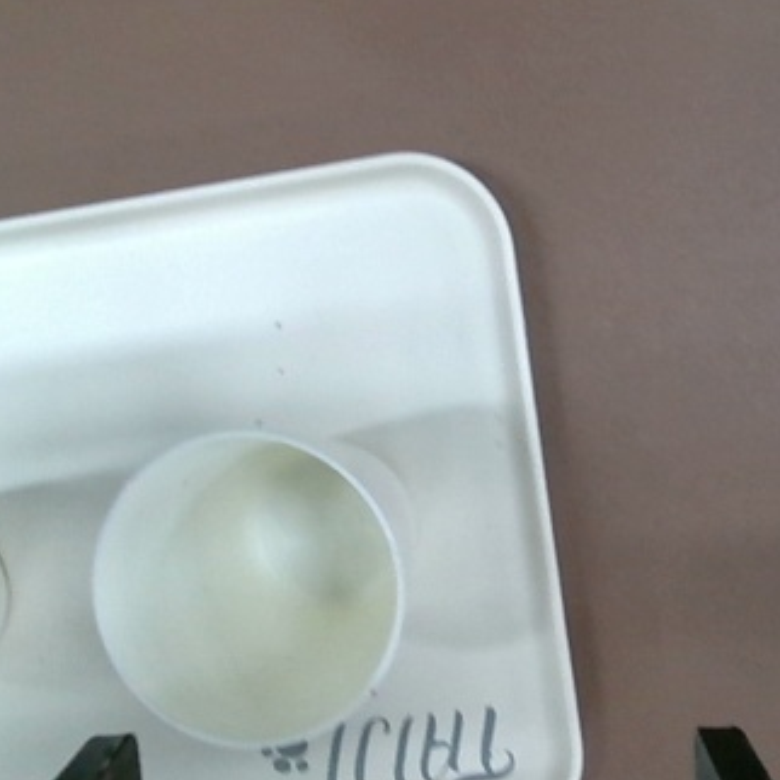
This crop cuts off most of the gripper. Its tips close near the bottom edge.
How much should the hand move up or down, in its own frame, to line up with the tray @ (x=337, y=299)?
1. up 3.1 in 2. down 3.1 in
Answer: 1. up 3.1 in
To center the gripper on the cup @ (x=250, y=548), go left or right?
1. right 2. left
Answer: 2. left
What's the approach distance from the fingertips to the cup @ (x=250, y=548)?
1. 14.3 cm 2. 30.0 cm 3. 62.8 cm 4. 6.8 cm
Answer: 1. 14.3 cm
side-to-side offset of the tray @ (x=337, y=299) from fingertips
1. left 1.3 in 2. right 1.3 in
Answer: 1. left 1.3 in
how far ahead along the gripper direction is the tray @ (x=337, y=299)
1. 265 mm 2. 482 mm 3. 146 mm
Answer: 3. 146 mm
